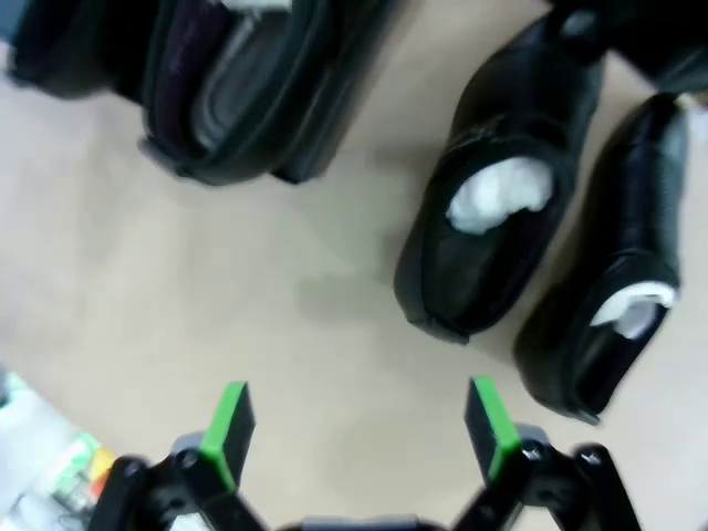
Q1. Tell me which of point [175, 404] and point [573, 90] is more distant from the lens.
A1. Point [175, 404].

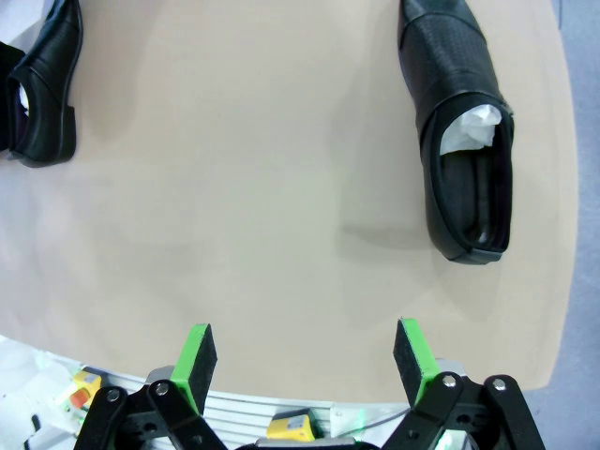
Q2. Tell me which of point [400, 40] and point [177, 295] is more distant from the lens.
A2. Point [177, 295].

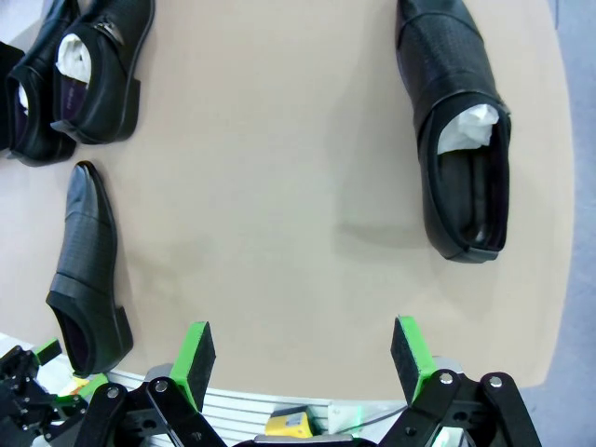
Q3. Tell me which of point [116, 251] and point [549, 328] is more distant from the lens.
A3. Point [116, 251].

